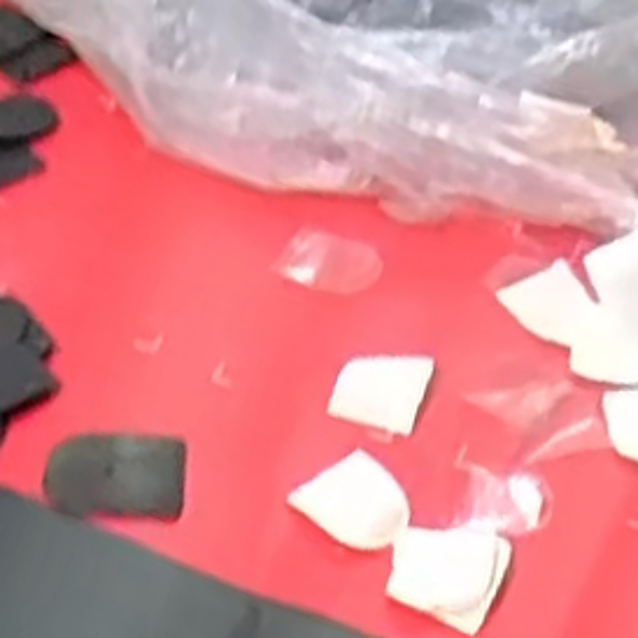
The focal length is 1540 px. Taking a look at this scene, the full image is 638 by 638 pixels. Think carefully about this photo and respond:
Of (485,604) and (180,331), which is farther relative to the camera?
(180,331)

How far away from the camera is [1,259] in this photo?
0.45m

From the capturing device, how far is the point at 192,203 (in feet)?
1.55

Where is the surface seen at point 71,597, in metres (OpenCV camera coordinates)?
(-0.058, 0.065, 0.358)

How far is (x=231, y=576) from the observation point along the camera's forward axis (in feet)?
1.20

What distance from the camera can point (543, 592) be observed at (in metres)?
0.36

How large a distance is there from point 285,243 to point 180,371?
0.207ft

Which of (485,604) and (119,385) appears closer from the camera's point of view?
(485,604)

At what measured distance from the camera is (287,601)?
36.0 cm

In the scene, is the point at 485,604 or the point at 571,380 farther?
the point at 571,380

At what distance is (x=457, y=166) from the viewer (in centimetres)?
44.9

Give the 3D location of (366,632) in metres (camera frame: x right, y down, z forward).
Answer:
(0.011, 0.073, 0.353)

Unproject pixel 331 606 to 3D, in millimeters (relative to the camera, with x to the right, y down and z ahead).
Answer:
(3, 68, 359)

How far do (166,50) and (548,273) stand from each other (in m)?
0.14

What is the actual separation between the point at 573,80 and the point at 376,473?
14.7cm

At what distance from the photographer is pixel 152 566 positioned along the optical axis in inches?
14.37

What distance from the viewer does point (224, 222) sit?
46.5cm

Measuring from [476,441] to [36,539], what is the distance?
0.11 m

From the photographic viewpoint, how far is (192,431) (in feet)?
1.30

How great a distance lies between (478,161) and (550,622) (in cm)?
14.8

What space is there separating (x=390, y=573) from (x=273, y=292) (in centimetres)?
11.1
